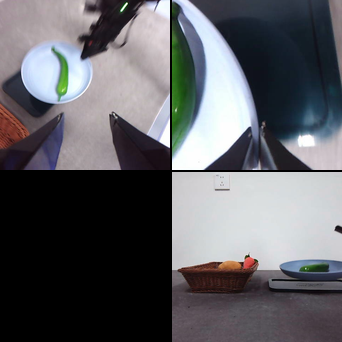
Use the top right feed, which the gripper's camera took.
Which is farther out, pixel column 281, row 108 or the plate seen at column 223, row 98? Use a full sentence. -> Of the two, pixel column 281, row 108 and the plate seen at column 223, row 98, the farther is pixel column 281, row 108.
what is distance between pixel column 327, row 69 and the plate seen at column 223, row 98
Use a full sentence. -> distance from pixel column 327, row 69 to the plate seen at column 223, row 98 is roughly 8.2 centimetres
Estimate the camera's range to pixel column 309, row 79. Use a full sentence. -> From the viewpoint of this photo, pixel column 309, row 79 is 16.9 centimetres away.
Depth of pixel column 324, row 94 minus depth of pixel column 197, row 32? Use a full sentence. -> The depth of pixel column 324, row 94 exceeds that of pixel column 197, row 32 by 2.5 centimetres.
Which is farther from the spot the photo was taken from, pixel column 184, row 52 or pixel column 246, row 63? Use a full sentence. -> Of pixel column 184, row 52 and pixel column 246, row 63, the one sitting further away is pixel column 246, row 63.
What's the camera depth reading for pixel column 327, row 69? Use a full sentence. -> In this image, the depth of pixel column 327, row 69 is roughly 16.1 centimetres.
